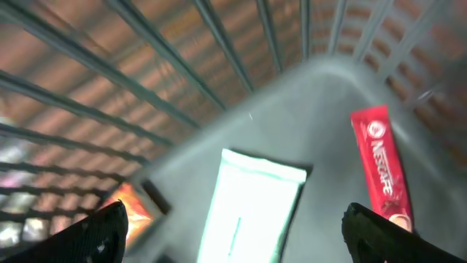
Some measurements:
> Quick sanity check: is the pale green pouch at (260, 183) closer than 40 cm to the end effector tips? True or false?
True.
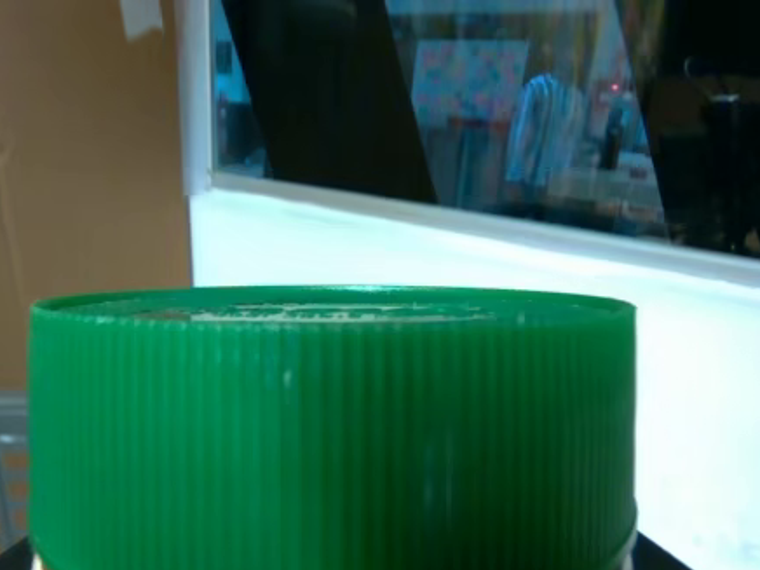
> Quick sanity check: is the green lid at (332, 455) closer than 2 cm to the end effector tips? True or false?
False.
